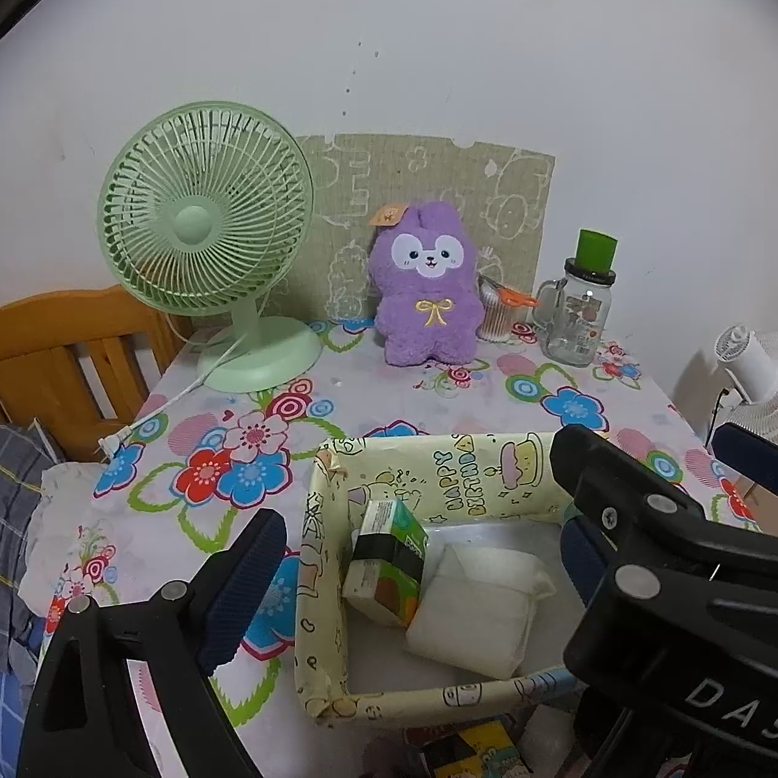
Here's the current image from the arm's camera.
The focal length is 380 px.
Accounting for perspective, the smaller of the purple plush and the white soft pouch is the white soft pouch.
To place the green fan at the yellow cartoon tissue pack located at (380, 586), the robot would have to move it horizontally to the right in the image.
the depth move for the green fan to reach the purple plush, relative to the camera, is farther
